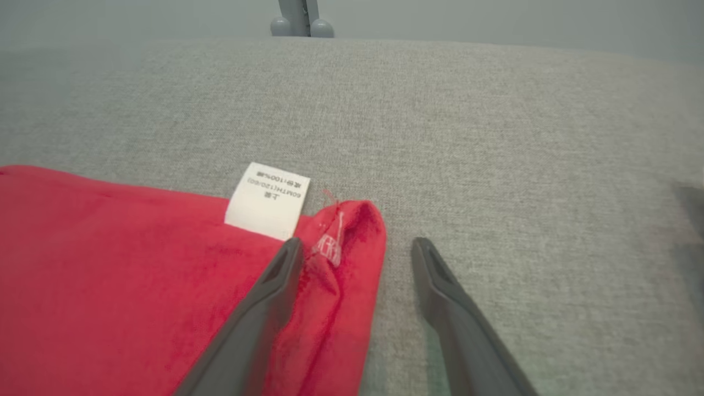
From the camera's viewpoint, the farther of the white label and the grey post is the grey post.
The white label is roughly 2.7 centimetres across.
